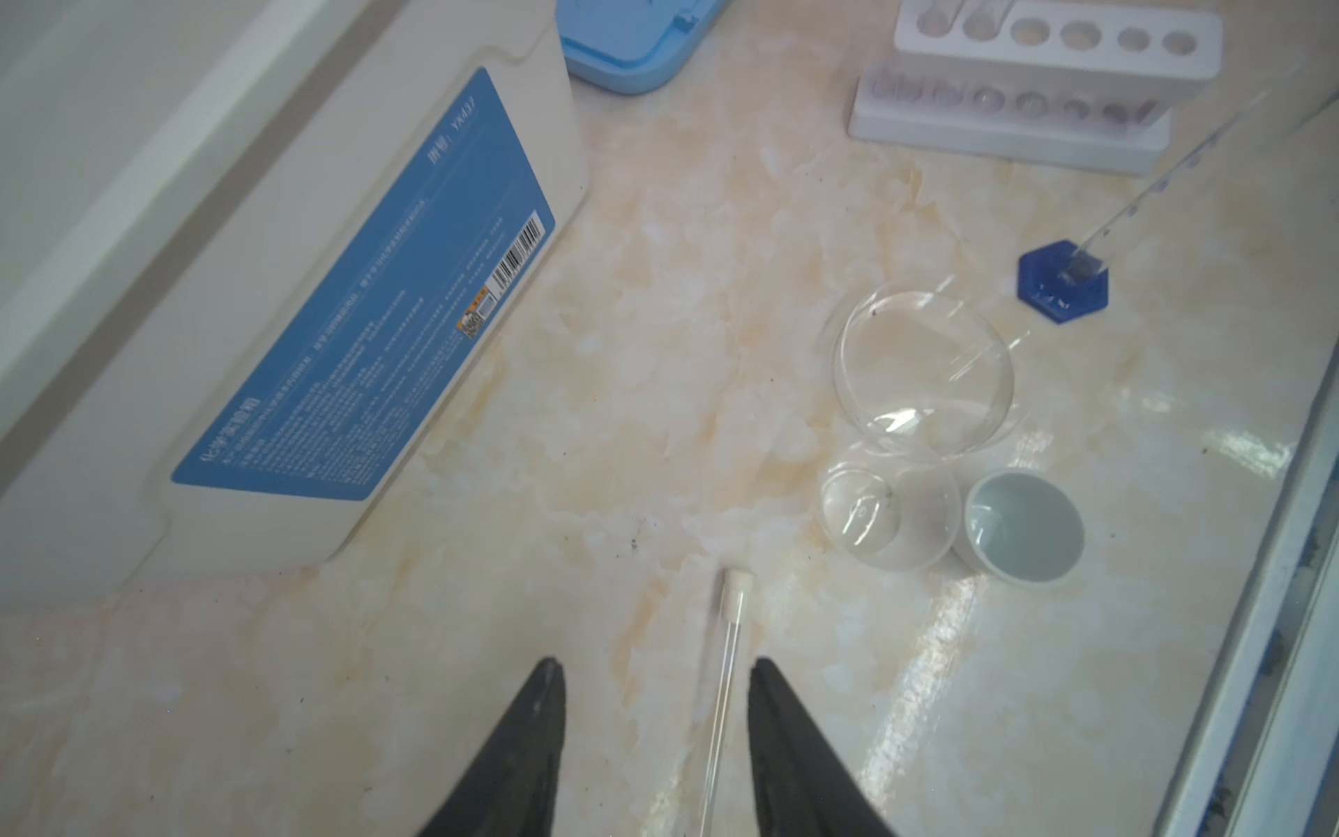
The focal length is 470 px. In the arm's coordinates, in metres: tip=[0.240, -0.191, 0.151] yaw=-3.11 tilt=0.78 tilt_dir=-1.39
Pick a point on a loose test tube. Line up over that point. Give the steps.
Loose test tube: at (727, 637)
Going straight down, the gripper lands at: (690, 619)
Offset right in the picture: about 0.018 m
Offset up in the picture: about -0.008 m
Picture right, in the arm's axes = (cos(yaw), sin(yaw)) = (cos(-3.11), sin(-3.11)) = (-1.000, -0.032)
Picture up, in the arm's axes = (-sin(yaw), cos(yaw)) = (0.032, -1.000)
Move = offset right * picture right + offset up * picture up = 0.018 * (-1.000, -0.032) + (-0.008) * (0.032, -1.000) = (-0.018, 0.007) m
New position = tip + move = (0.240, -0.191) + (-0.018, 0.007) = (0.222, -0.184) m
Distance to move = sqrt((-0.018)^2 + 0.007^2) = 0.019 m
Lined up before the move (within 0.02 m)? 0.019 < 0.02, so yes
